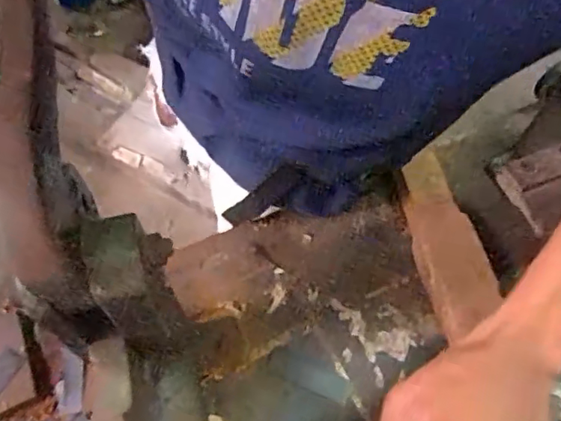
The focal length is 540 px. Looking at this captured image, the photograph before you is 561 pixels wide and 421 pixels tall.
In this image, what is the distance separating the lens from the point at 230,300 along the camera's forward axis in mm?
527

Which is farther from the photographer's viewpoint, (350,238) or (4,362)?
(350,238)

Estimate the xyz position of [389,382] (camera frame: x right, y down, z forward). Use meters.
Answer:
(0.098, 0.154, 0.482)

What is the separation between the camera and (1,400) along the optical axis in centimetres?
46.2

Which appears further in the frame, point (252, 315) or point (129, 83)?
point (129, 83)

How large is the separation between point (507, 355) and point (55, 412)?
1.232 ft

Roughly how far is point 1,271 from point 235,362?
138.5cm

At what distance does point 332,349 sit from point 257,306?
0.083 m

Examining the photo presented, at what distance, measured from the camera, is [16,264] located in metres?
1.667

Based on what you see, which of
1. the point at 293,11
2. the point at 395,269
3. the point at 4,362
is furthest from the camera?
the point at 395,269

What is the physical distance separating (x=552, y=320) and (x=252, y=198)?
282 mm

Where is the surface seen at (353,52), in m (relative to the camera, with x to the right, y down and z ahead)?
(0.038, -0.083, 0.287)

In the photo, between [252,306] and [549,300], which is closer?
[549,300]

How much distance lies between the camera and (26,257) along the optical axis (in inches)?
66.84

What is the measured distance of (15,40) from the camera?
1579mm

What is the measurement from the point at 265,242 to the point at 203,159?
0.382 meters

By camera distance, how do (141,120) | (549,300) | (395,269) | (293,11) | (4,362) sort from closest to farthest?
(293,11)
(549,300)
(4,362)
(395,269)
(141,120)

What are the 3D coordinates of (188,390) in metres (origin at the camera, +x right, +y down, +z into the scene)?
(-0.067, 0.132, 0.393)

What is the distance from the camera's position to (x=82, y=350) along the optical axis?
13.59 inches

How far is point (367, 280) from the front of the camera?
53.4cm

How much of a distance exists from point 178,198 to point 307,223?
952 millimetres

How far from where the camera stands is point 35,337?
49.0 cm

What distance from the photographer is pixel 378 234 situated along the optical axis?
0.557 meters
